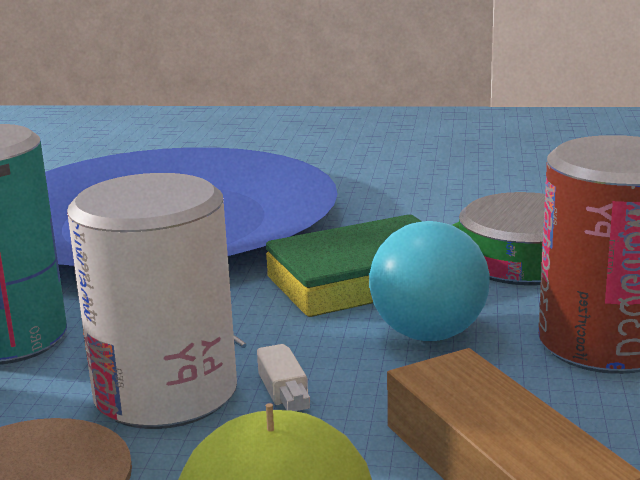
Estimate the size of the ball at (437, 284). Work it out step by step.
Physical size ~ 6.5 cm
Opposite edges: (376, 254), (483, 307)
Size in the image = sqrt((483 - 376)**2 + (307 - 254)**2) = 119 px
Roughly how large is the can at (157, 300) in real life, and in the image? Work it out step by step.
Physical size ~ 12.6 cm
Opposite edges: (141, 174), (174, 426)
Size in the image = sqrt((174 - 141)**2 + (426 - 174)**2) = 254 px
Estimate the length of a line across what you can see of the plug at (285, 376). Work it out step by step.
Physical size ~ 2.0 cm
Opposite edges: (267, 387), (301, 369)
Size in the image = sqrt((301 - 267)**2 + (387 - 369)**2) = 38 px
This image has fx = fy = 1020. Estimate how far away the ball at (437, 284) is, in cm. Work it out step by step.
Depth = focal length * physical size / size in the image = 1020 * 6.5 / 119 = 55.7 cm
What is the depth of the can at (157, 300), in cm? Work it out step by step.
Depth = focal length * physical size / size in the image = 1020 * 12.6 / 254 = 50.6 cm
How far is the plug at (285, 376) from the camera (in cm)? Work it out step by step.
Depth = focal length * physical size / size in the image = 1020 * 2.0 / 38 = 53.7 cm
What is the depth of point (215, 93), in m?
3.19
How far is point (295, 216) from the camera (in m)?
0.73
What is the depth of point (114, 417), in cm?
49.7
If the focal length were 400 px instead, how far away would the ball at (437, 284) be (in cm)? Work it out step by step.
Depth = focal length * physical size / size in the image = 400 * 6.5 / 119 = 21.8 cm
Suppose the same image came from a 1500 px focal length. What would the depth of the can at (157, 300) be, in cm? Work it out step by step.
Depth = focal length * physical size / size in the image = 1500 * 12.6 / 254 = 74.4 cm
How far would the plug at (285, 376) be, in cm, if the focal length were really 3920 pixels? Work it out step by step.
Depth = focal length * physical size / size in the image = 3920 * 2.0 / 38 = 206.3 cm
